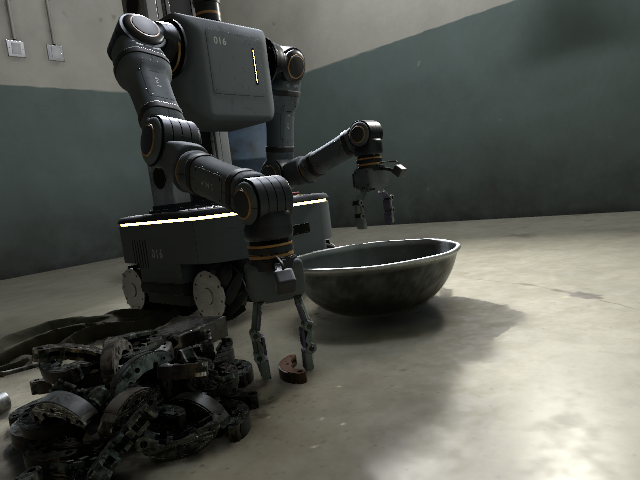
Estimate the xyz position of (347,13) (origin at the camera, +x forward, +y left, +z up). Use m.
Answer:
(2.917, -0.160, 1.314)

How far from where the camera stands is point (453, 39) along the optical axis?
8.283 ft

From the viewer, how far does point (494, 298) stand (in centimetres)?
99.7

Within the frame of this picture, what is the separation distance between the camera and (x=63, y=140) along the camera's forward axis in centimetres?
283.6

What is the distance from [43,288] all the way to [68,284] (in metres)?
0.093

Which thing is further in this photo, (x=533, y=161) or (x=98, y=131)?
(x=98, y=131)

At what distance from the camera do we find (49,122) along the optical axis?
2783mm

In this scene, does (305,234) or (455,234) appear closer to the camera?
(305,234)

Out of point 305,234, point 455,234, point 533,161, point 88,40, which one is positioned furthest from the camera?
point 88,40

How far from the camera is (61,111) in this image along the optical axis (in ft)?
9.291

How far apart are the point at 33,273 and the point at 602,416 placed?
285.9 cm

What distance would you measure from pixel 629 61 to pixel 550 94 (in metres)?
0.319

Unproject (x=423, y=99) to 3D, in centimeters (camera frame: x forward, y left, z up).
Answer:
(268.5, -55.3, 75.0)

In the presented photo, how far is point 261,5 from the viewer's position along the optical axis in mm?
3356

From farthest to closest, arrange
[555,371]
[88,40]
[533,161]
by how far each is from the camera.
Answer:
1. [88,40]
2. [533,161]
3. [555,371]

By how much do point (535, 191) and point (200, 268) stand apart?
6.054 feet

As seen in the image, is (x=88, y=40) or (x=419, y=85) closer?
(x=419, y=85)

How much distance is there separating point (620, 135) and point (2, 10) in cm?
306.3

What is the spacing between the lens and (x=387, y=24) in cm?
275.6

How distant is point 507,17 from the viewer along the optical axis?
7.671 ft

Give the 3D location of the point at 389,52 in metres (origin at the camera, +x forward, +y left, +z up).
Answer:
(2.775, -0.384, 1.035)

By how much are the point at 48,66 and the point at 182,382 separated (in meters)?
2.789

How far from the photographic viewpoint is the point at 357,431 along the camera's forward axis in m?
0.529
